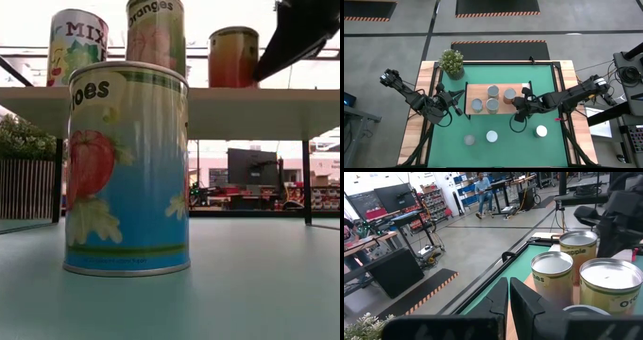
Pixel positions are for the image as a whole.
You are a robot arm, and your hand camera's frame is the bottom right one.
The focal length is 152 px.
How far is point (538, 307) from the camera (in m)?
0.063
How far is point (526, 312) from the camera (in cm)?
6.7
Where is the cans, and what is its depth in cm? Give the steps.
Position in the image: (552, 272)
Edge pixels: (533, 279), (572, 280)
Apparent span = √((572 - 533)² + (280 - 279)²) = 39 px
True span ≈ 6.1 cm
Depth = focal length × true span / apparent span = 152 × 6.1 / 39 = 23.8 cm
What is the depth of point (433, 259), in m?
3.227
